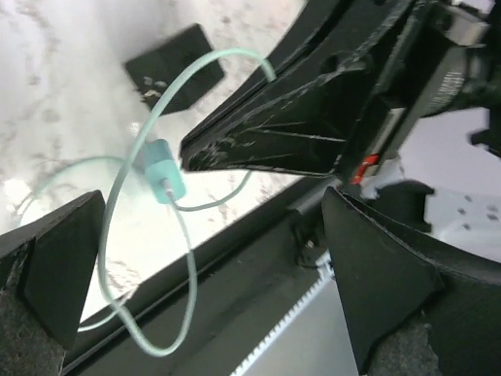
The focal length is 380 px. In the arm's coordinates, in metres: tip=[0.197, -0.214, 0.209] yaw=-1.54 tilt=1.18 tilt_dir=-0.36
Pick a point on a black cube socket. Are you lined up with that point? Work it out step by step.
Black cube socket: at (153, 69)
Spot straight below the gripper: (40, 206)
Error right in the picture ≈ 0.074 m
Error up in the picture ≈ 0.118 m
Picture right, in the arm's axes = (cos(yaw), sin(yaw)) = (cos(-1.54), sin(-1.54)) = (0.031, -1.000)
Picture up, in the arm's axes = (-sin(yaw), cos(yaw)) = (1.000, 0.031)
Move = error right · picture right + error up · picture up = 0.074 · (0.031, -1.000) + 0.118 · (1.000, 0.031) = (0.120, -0.070) m
Target = tip + move = (0.197, -0.214) + (0.120, -0.070) = (0.317, -0.284) m
Distance to move = √(0.120² + (-0.070)²) = 0.139 m
Lined up (within 0.02 m)? 0.139 ≥ 0.02, so no
